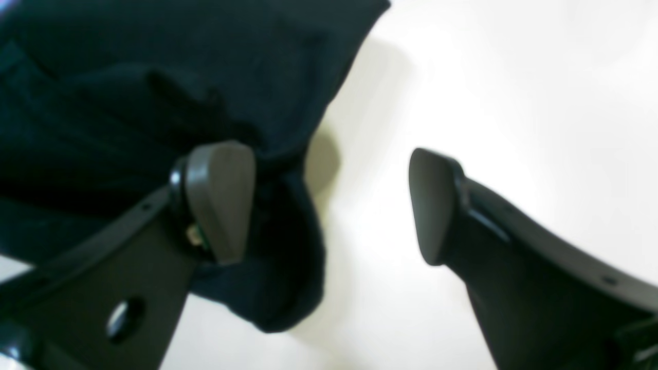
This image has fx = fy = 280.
Is the camera closer to point (607,102) than to point (452,191)? Reply YES or NO.
Answer: NO
how far between point (549,205) and point (477,189)
A rough figure will do.
Answer: 12 centimeters
Guess how far point (587,154) is from the lens. A rough figure will do.
Answer: 16 centimeters
If I'm looking through this camera, how far away is point (392,242)? A rough figure will do.
Answer: 16 centimeters
distance from camera to point (470,103)? A rough figure will do.
Answer: 16 centimeters
